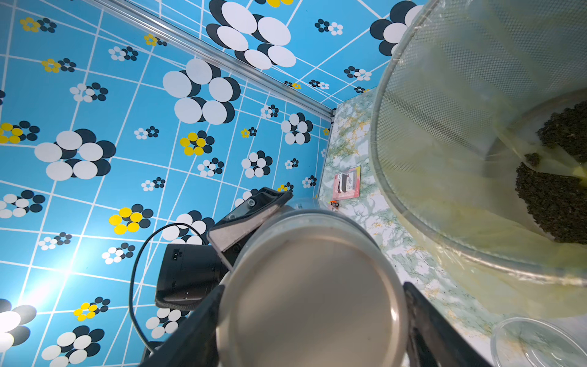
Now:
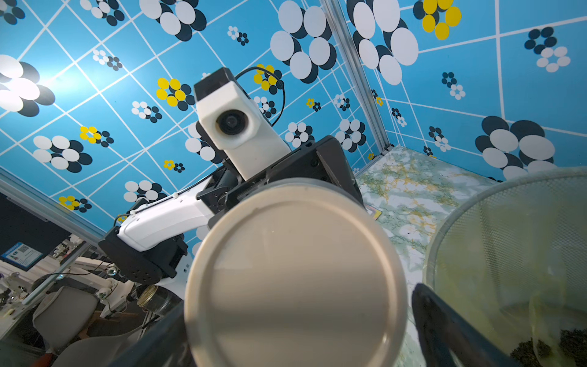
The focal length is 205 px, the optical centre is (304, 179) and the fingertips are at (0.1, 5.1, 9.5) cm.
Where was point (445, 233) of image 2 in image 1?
[376, 140]
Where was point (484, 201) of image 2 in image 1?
[386, 91]
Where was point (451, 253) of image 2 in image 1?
[396, 151]
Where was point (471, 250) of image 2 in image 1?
[412, 134]
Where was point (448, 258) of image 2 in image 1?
[394, 157]
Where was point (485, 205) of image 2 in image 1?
[390, 93]
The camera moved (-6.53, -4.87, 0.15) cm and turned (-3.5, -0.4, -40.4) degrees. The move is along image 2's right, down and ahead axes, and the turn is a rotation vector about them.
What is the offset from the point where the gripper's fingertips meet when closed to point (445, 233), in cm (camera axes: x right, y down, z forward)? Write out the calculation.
In image 1: (376, 140)
Lens distortion: small
Corrected for the turn = (376, 140) rotated by (3.5, 0.4, 40.4) degrees = (390, 185)
Shift in x = 390 - 445 = -55 px
Pixels from centre = 390 - 304 = 86 px
Depth = (focal length * move right - pixels from centre * move ahead) / shift = (205 * (-6.53) - 86 * 0.15) / (-55) = (-1338.65 - 12.9) / (-55) = -1351.55 / (-55) = 24.6 cm
Right of the camera ≈ 16.9 cm
Down from the camera ≈ 6.0 cm
From the fingertips = (right, down, depth) - fingertips = (16.9, 6.0, 24.6) - (0.1, 5.1, 9.5) = (16.8, 0.9, 15.1) cm
Would closing now pinch that exact spot? no
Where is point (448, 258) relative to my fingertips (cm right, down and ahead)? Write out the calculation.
In image 1: (394, 157)
Lens distortion: small
Corrected for the turn = (394, 157) rotated by (3.5, 0.4, 40.4) degrees = (392, 210)
Shift in x = 392 - 448 = -56 px
Pixels from centre = 392 - 304 = 88 px
Depth = (focal length * move right - pixels from centre * move ahead) / shift = (205 * (-6.53) - 88 * 0.15) / (-56) = (-1338.65 - 13.2) / (-56) = -1351.85 / (-56) = 24.1 cm
Right of the camera ≈ 16.8 cm
Down from the camera ≈ 8.7 cm
From the fingertips = (right, down, depth) - fingertips = (16.8, 8.7, 24.1) - (0.1, 5.1, 9.5) = (16.7, 3.6, 14.6) cm
Would closing now pinch that exact spot? no
